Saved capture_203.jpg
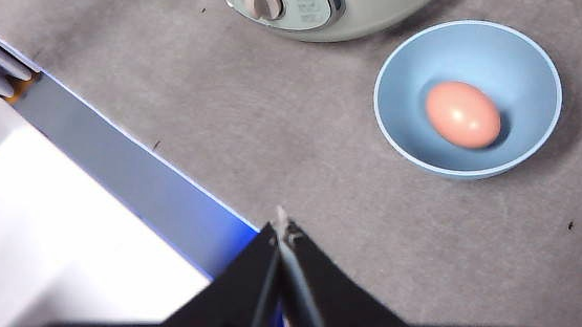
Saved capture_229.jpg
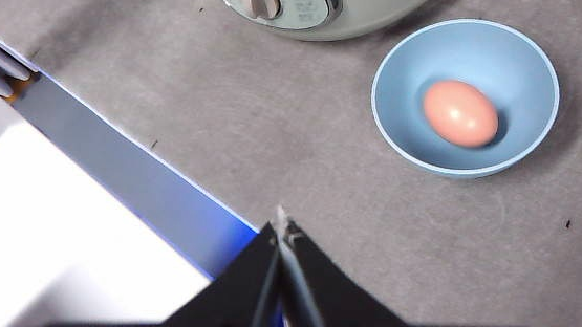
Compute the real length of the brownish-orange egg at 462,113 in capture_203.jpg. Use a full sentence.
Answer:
The physical length of the brownish-orange egg at 462,113 in capture_203.jpg comes to roughly 0.058 meters.
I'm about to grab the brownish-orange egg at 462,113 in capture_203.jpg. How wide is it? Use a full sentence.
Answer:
A grasp on the brownish-orange egg at 462,113 in capture_203.jpg requires a jaw opening of about 0.041 meters.
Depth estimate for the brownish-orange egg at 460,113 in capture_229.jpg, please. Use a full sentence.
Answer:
The camera depth at the brownish-orange egg at 460,113 in capture_229.jpg is 0.341 meters.
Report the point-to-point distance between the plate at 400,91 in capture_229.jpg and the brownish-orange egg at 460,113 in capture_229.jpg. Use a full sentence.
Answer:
The actual distance between the plate at 400,91 in capture_229.jpg and the brownish-orange egg at 460,113 in capture_229.jpg is close to 0.049 meters.
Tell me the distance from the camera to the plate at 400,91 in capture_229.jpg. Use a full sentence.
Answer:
The range from the camera to the plate at 400,91 in capture_229.jpg is 0.368 meters.
